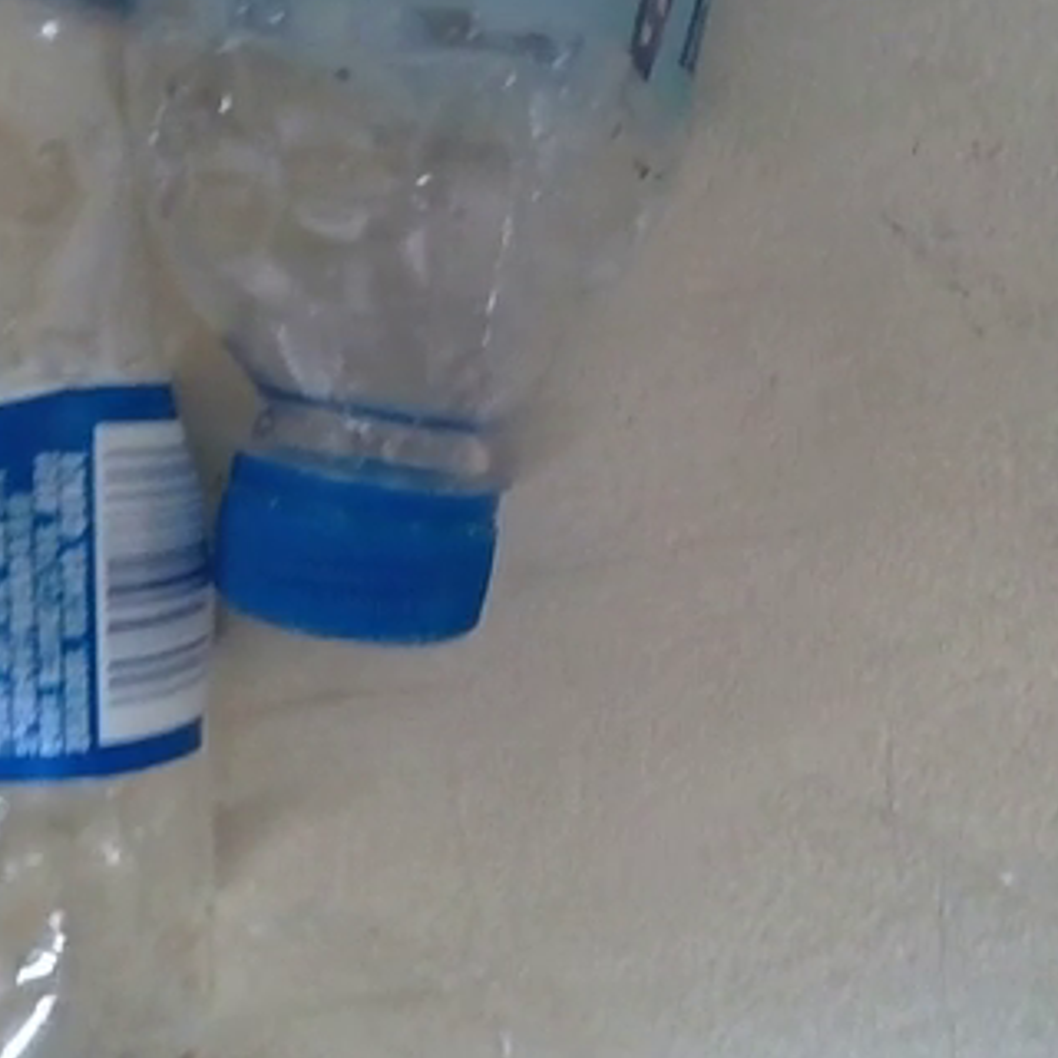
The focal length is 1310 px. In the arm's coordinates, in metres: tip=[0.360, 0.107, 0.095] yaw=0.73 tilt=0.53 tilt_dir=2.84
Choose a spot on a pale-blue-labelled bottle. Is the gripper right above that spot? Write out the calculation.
Pale-blue-labelled bottle: at (428, 160)
Going straight down, the gripper lands at: (681, 694)
Gap right in the picture ≈ -0.016 m
Gap up in the picture ≈ 0.061 m
Picture right, in the arm's axes = (cos(yaw), sin(yaw)) = (cos(0.73), sin(0.73)) = (0.745, 0.667)
Picture up, in the arm's axes = (-sin(yaw), cos(yaw)) = (-0.667, 0.745)
Move = gap right × picture right + gap up × picture up = -0.016 × (0.745, 0.667) + 0.061 × (-0.667, 0.745) = (-0.053, 0.035) m
Goal = tip + move = (0.360, 0.107) + (-0.053, 0.035) = (0.307, 0.142) m
Length of the move = √((-0.053)² + 0.035²) = 0.064 m
Lined up (within 0.02 m)? 0.064 ≥ 0.02, so no
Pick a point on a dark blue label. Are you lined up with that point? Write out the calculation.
Dark blue label: at (14, 557)
Going straight down, the gripper lands at: (681, 694)
Gap right in the picture ≈ -0.058 m
Gap up in the picture ≈ 0.022 m
Picture right, in the arm's axes = (cos(yaw), sin(yaw)) = (cos(0.73), sin(0.73)) = (0.745, 0.667)
Picture up, in the arm's axes = (-sin(yaw), cos(yaw)) = (-0.667, 0.745)
Move = gap right × picture right + gap up × picture up = -0.058 × (0.745, 0.667) + 0.022 × (-0.667, 0.745) = (-0.058, -0.022) m
Goal = tip + move = (0.360, 0.107) + (-0.058, -0.022) = (0.302, 0.085) m
Length of the move = √((-0.058)² + (-0.022)²) = 0.062 m
Lined up (within 0.02 m)? 0.062 ≥ 0.02, so no
